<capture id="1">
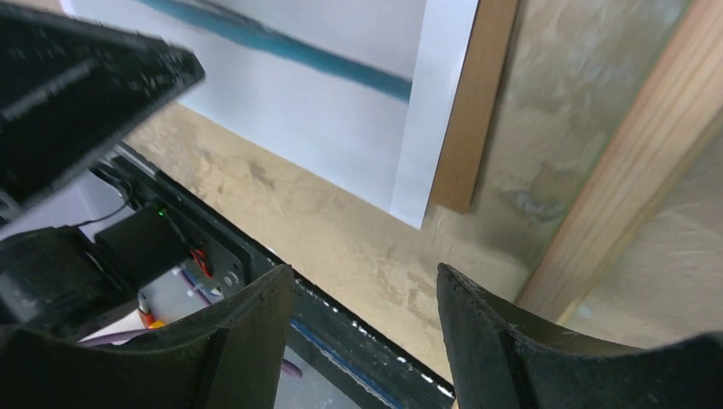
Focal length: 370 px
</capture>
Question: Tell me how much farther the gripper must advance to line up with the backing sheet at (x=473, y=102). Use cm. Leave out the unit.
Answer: 2.9

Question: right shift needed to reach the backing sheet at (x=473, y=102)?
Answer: Yes

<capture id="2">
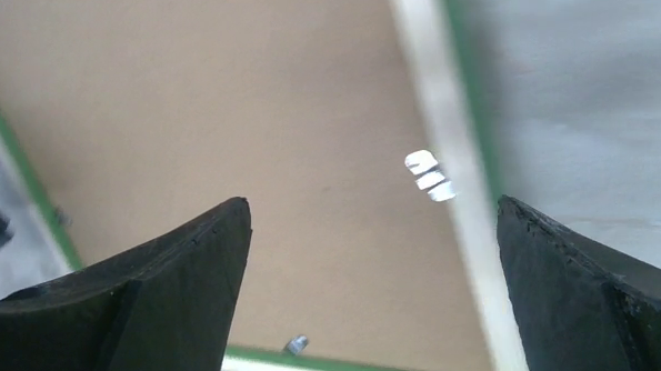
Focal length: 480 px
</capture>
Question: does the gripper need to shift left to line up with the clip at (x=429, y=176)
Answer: No

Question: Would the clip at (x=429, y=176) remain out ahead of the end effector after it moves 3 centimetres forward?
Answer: Yes

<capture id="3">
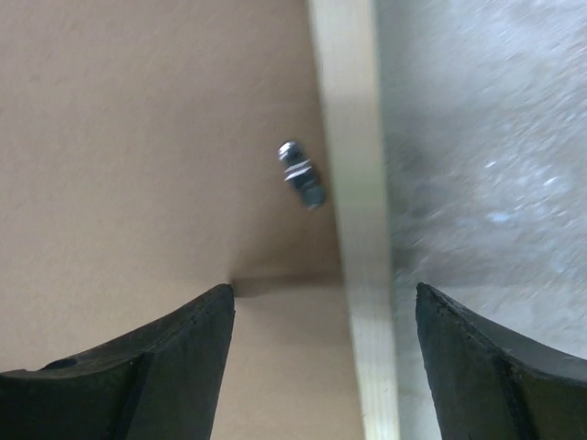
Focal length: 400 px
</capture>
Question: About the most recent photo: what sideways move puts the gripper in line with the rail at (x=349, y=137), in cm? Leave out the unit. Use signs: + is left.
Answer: -1.0

